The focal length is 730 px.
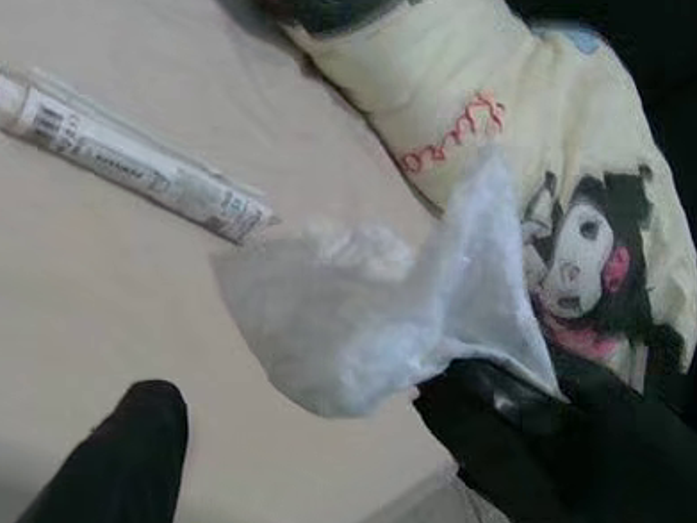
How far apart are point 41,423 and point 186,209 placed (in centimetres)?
12.5

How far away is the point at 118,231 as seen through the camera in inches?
12.27

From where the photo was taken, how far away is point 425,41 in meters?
0.491

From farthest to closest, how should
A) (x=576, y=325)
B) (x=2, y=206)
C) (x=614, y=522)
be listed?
(x=576, y=325) → (x=2, y=206) → (x=614, y=522)

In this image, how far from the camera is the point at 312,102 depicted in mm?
489

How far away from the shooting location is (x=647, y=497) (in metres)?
0.081

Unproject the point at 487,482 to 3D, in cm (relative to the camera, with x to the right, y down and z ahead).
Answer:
(2.1, 3.3, 10.9)

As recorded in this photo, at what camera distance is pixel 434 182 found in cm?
53.9

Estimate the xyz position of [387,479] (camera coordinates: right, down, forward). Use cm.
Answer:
(2.1, 12.0, 39.5)

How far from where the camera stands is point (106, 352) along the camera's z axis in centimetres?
28.3

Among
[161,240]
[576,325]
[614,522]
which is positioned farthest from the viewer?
[576,325]

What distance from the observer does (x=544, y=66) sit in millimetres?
652

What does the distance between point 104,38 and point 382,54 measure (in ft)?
0.605

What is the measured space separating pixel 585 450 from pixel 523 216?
1.636 feet

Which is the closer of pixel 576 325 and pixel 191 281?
pixel 191 281

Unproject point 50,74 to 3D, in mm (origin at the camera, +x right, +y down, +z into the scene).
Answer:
(-131, -83, 317)

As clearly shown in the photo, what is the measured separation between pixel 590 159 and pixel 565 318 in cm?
14.0

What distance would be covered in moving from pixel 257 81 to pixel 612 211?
1.136 ft

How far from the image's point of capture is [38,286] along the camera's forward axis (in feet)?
0.888

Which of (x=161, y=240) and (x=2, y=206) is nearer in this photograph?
(x=2, y=206)

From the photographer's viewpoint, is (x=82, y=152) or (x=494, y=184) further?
(x=82, y=152)

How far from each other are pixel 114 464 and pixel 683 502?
0.208ft

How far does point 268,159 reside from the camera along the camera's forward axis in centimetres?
42.4
